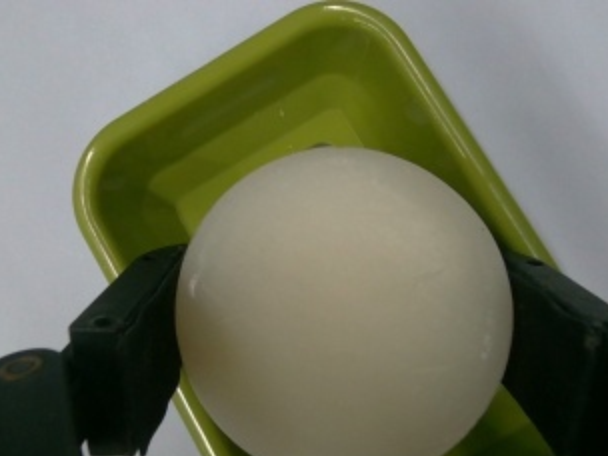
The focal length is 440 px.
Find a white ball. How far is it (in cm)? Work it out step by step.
Position in the image: (347, 307)
Edges: (177, 313), (511, 313)
Apparent size = 511 - 177 = 334 px
Real size: about 5.8 cm
Depth = focal length * real size / apparent size = 440 * 5.8 / 334 = 7.6 cm
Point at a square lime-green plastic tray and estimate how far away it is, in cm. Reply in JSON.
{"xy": [325, 81], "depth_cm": 11.9}
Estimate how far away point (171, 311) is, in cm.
7.8
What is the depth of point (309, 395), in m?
0.07
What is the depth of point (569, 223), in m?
0.13
